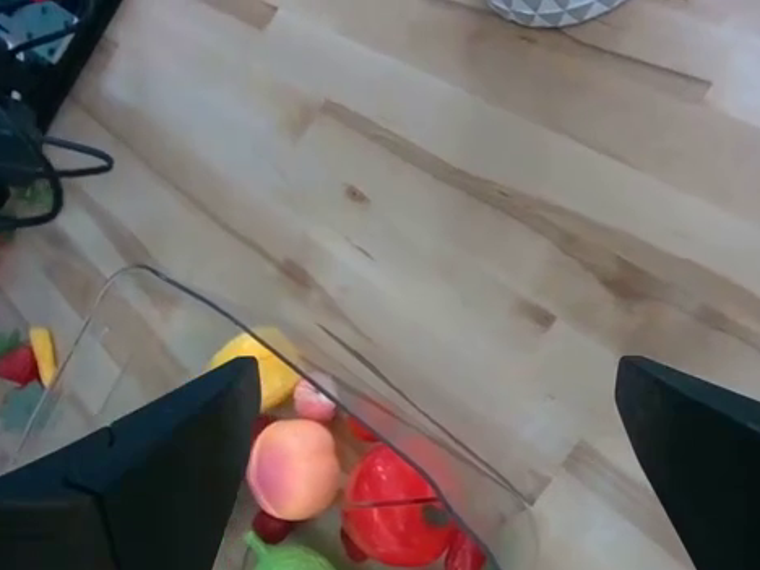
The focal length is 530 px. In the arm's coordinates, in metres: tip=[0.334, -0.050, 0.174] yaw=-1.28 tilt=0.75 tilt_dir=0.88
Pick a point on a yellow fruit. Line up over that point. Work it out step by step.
Yellow fruit: at (278, 377)
Where the gripper would land: (590, 403)
Offset right in the picture ≈ -0.165 m
Offset up in the picture ≈ 0.015 m
Picture right, in the arm's axes = (cos(yaw), sin(yaw)) = (cos(-1.28), sin(-1.28)) = (0.287, -0.958)
Picture up, in the arm's axes = (-sin(yaw), cos(yaw)) = (0.958, 0.287)
Move = offset right · picture right + offset up · picture up = -0.165 · (0.287, -0.958) + 0.015 · (0.958, 0.287) = (-0.033, 0.162) m
Goal = tip + move = (0.334, -0.050) + (-0.033, 0.162) = (0.301, 0.112) m
Distance to move = √((-0.033)² + 0.162²) = 0.165 m
Lined up to begin with (within 0.02 m)? 0.165 ≥ 0.02, so no
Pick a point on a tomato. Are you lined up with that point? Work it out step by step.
Tomato: at (400, 528)
Where the gripper would land: (590, 403)
Offset right in the picture ≈ -0.080 m
Offset up in the picture ≈ -0.057 m
Picture right, in the arm's axes = (cos(yaw), sin(yaw)) = (cos(-1.28), sin(-1.28)) = (0.287, -0.958)
Picture up, in the arm's axes = (-sin(yaw), cos(yaw)) = (0.958, 0.287)
Move = offset right · picture right + offset up · picture up = -0.080 · (0.287, -0.958) + (-0.057) · (0.958, 0.287) = (-0.078, 0.060) m
Goal = tip + move = (0.334, -0.050) + (-0.078, 0.060) = (0.256, 0.010) m
Distance to move = √((-0.078)² + 0.060²) = 0.098 m
Lined up (within 0.02 m)? 0.098 ≥ 0.02, so no
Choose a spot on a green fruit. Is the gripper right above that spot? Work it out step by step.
Green fruit: at (281, 561)
Where the gripper would land: (590, 403)
Offset right in the picture ≈ -0.153 m
Offset up in the picture ≈ -0.080 m
Picture right, in the arm's axes = (cos(yaw), sin(yaw)) = (cos(-1.28), sin(-1.28)) = (0.287, -0.958)
Picture up, in the arm's axes = (-sin(yaw), cos(yaw)) = (0.958, 0.287)
Move = offset right · picture right + offset up · picture up = -0.153 · (0.287, -0.958) + (-0.080) · (0.958, 0.287) = (-0.121, 0.124) m
Goal = tip + move = (0.334, -0.050) + (-0.121, 0.124) = (0.213, 0.074) m
Distance to move = √((-0.121)² + 0.124²) = 0.173 m
Lined up (within 0.02 m)? 0.173 ≥ 0.02, so no
